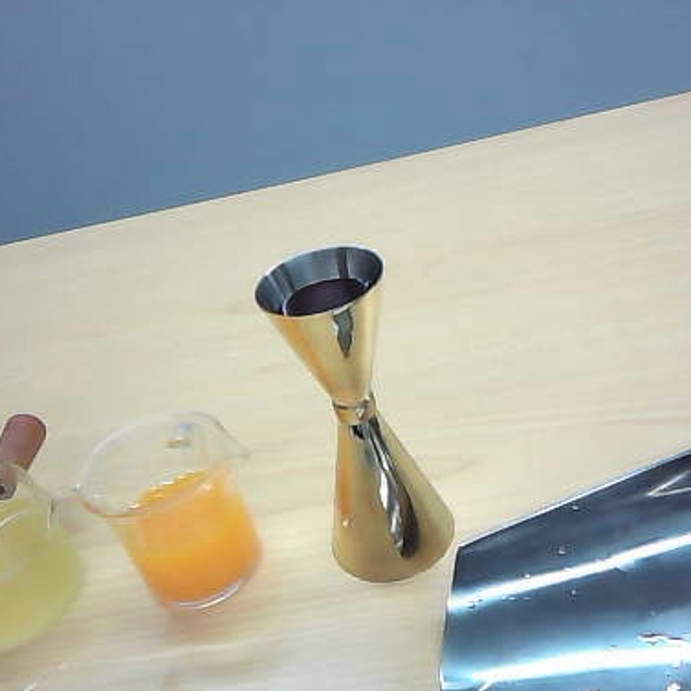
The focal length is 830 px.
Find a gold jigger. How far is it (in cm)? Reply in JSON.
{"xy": [321, 297], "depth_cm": 27.5}
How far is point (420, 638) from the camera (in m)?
0.309
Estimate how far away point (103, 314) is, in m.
0.572
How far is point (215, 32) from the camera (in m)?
1.602
